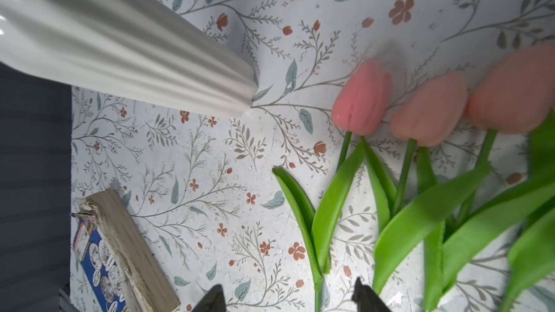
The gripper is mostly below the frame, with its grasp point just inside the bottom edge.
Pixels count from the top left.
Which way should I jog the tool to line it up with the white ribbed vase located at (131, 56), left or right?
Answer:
left
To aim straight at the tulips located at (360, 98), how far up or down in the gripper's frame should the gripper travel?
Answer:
up 2.7 inches
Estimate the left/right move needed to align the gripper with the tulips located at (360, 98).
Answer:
right 1.7 inches
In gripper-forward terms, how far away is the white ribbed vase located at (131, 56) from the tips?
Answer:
2.5 inches
